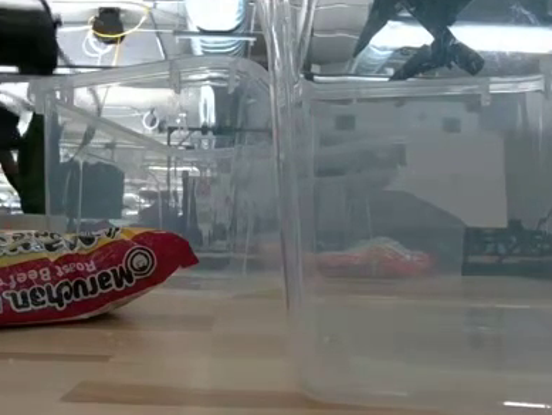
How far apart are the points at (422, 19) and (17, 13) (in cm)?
46.1
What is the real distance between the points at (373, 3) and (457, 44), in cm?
11.2
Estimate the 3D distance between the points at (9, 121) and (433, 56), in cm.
50.1
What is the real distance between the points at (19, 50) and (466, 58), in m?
0.499
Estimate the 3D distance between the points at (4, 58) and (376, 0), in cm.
42.8
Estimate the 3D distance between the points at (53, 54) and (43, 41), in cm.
1.6
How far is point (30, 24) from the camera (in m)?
0.502
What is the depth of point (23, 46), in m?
0.492
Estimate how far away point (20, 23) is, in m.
0.497
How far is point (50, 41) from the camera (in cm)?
50.6
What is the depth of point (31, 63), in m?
0.505
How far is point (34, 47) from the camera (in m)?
0.498
